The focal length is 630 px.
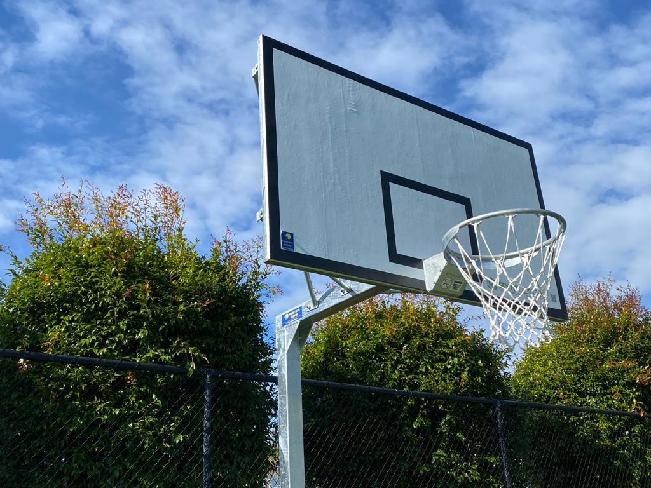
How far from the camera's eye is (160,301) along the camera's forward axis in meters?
4.98

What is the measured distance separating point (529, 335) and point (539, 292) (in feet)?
1.87

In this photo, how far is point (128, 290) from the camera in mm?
4871

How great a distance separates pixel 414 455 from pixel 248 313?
2356 mm

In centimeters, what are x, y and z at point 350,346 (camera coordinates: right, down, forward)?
(27, 111, 684)

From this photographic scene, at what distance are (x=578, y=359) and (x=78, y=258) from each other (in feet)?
21.9

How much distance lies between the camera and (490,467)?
21.4ft

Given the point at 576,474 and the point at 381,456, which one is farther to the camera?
the point at 576,474

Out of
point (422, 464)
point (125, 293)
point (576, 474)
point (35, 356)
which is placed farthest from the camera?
point (576, 474)

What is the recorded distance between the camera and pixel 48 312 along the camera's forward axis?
484 cm

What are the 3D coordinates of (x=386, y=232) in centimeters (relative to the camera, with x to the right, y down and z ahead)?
(52, -9, 535)

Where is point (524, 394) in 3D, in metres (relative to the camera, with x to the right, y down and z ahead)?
(2.79, 2.11, 8.89)

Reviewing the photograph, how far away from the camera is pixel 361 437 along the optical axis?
21.0ft

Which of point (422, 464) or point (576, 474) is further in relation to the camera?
point (576, 474)

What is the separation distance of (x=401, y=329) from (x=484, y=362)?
1021 mm

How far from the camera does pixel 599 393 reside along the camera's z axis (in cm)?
839

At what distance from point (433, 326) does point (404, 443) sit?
51.4 inches

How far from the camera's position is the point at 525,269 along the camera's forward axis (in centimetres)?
536

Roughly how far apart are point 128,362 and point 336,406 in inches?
107

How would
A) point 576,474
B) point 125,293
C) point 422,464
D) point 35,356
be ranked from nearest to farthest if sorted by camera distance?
1. point 35,356
2. point 125,293
3. point 422,464
4. point 576,474

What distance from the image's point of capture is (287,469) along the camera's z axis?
4582 mm

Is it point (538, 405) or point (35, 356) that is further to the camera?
point (538, 405)

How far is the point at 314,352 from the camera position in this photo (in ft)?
23.2
